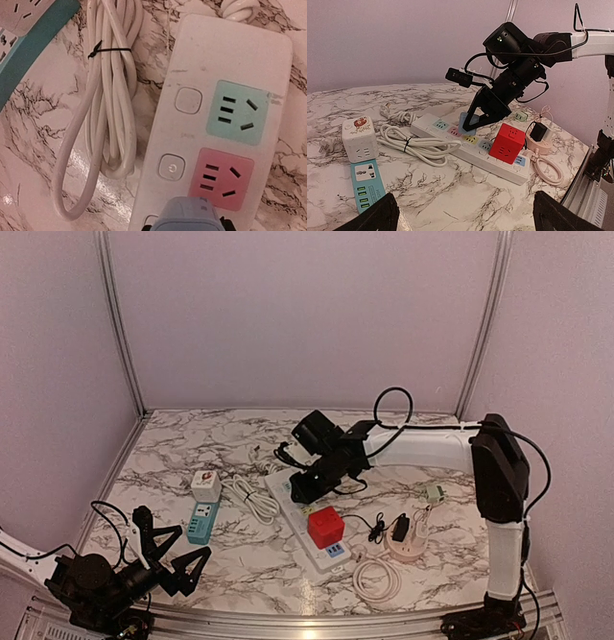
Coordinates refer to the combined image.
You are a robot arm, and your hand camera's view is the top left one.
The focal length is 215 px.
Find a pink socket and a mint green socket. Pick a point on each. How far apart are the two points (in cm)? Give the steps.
Pink socket: at (222, 180), depth ≈ 12.4 cm
Mint green socket: at (239, 111), depth ≈ 12.4 cm
Difference across the image ≈ 4.2 cm
Depth difference = 12.4 − 12.4 = 0.0 cm
Distance = √(difference across the image² + depth difference²) = √(4.2² + 0.0²) = 4.2 cm
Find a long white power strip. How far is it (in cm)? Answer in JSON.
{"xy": [233, 52], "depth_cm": 12.6}
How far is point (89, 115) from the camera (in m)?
0.154
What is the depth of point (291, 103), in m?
0.149
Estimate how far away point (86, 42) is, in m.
0.174
